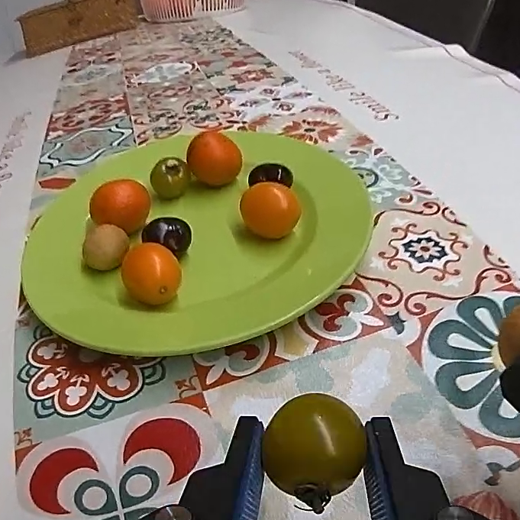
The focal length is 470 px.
Suppose the image is rotated 180 degrees. Which of the green fruit seen at (x=311, y=438) or the orange fruit seen at (x=269, y=207) would end up nearer the top edge?
Answer:
The green fruit
To make the orange fruit seen at (x=269, y=207) as far from the camera as the green fruit seen at (x=311, y=438), which way would the orange fruit seen at (x=269, y=207) need to move, away from the camera or toward the camera?
Answer:
Toward the camera
After exchanging the positions of the orange fruit seen at (x=269, y=207) and the green fruit seen at (x=311, y=438), would the camera see the green fruit seen at (x=311, y=438) as the more distant of the two?
Answer:
Yes
